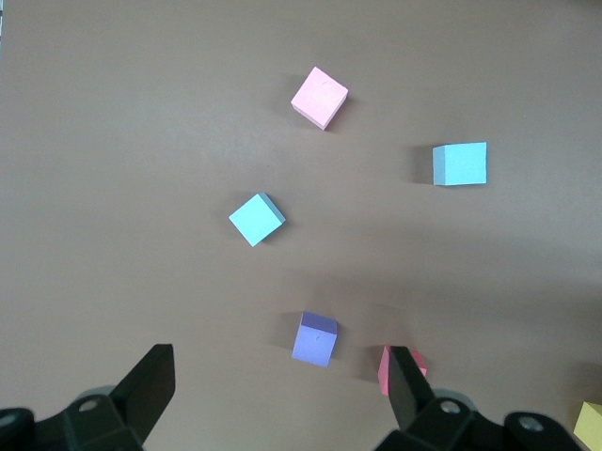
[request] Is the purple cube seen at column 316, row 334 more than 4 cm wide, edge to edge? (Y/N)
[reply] Y
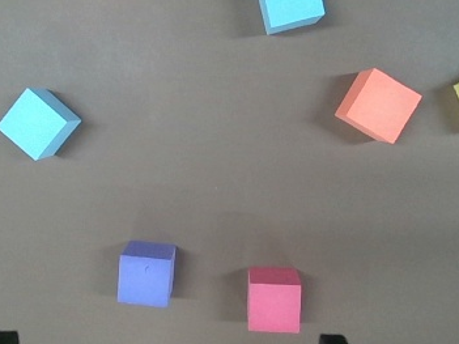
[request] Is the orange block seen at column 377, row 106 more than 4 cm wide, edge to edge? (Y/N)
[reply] Y
